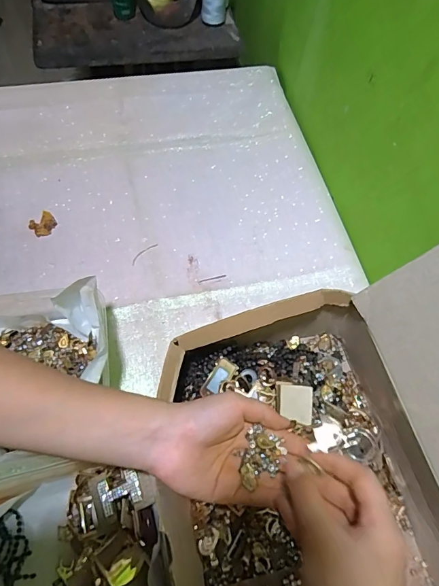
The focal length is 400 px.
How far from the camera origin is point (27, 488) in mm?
390

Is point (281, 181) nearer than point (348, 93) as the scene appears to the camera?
No

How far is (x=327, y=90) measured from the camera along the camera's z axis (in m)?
0.549

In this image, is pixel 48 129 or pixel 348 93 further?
pixel 48 129

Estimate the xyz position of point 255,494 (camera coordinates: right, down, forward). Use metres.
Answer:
(0.027, 0.155, 0.315)

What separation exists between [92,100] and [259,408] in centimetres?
56.0

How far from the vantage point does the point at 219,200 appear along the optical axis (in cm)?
56.8

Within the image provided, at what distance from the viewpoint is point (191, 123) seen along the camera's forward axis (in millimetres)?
621

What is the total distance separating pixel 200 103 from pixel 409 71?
345 mm

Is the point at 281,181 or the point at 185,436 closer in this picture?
the point at 185,436

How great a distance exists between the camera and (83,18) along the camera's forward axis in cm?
73.7

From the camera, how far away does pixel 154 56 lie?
71.4 cm

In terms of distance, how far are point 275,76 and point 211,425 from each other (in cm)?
60.7

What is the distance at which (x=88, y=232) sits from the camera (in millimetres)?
533

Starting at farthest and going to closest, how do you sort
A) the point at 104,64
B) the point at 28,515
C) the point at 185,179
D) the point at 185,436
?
the point at 104,64 > the point at 185,179 > the point at 28,515 > the point at 185,436

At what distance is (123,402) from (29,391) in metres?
0.066

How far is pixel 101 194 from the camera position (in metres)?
0.561

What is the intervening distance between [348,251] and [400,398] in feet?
0.780

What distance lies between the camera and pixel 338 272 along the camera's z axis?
1.702 ft

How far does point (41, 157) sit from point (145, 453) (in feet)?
1.571

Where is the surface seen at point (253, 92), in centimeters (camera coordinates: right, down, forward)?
(5.8, -33.9, 65.2)

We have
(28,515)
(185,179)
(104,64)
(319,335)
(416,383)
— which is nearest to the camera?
(416,383)

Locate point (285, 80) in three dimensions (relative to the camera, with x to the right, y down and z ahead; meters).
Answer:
(0.113, -0.367, 0.666)
